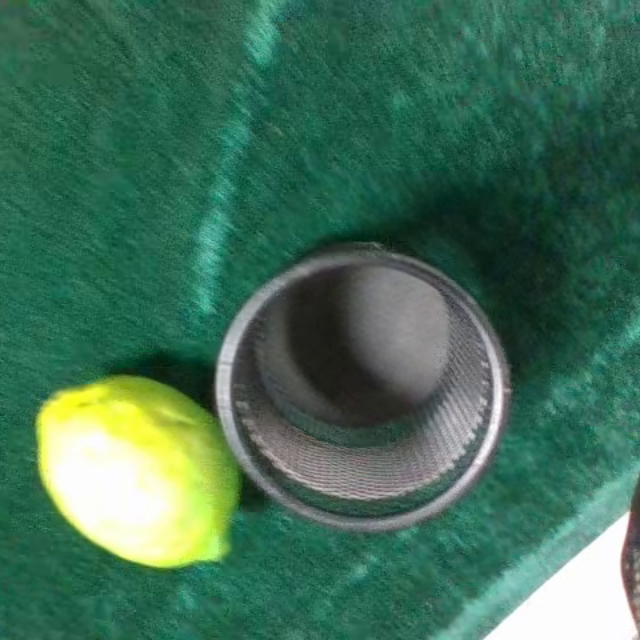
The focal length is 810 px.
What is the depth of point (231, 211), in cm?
33.9
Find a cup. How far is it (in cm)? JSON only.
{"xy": [360, 387], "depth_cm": 34.2}
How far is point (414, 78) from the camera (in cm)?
32.2
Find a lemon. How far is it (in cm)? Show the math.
Position in the image: (138, 470)
Edges: (138, 376), (138, 563)
Size in pixels = 563 - 376 = 187 px
Physical size ≈ 7.3 cm
Depth = focal length × physical size / size in pixels = 810 × 7.3 / 187 = 31.6 cm
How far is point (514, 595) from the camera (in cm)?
36.3
